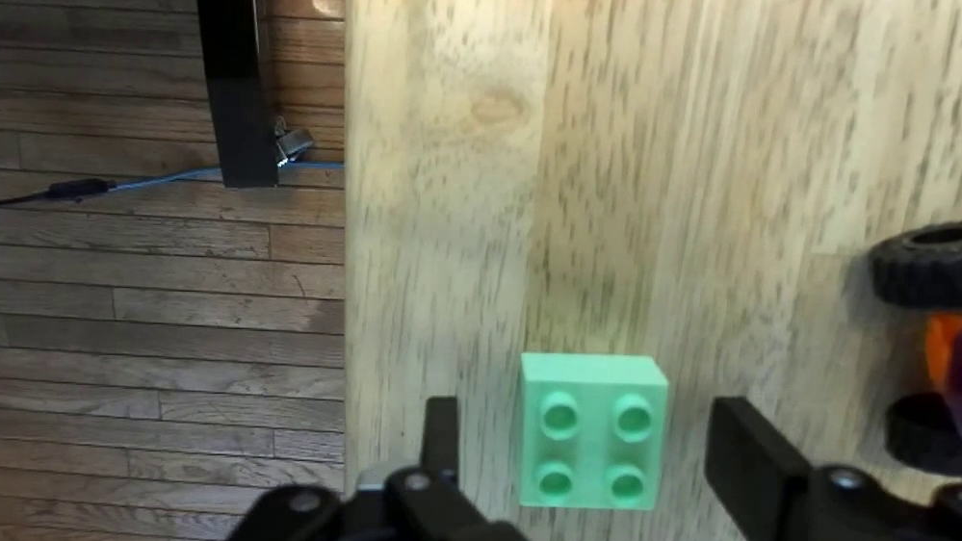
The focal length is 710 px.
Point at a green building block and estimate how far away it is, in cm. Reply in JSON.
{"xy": [592, 397], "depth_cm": 15.5}
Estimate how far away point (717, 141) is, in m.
0.157
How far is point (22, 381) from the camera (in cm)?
123.9
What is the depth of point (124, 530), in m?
1.339
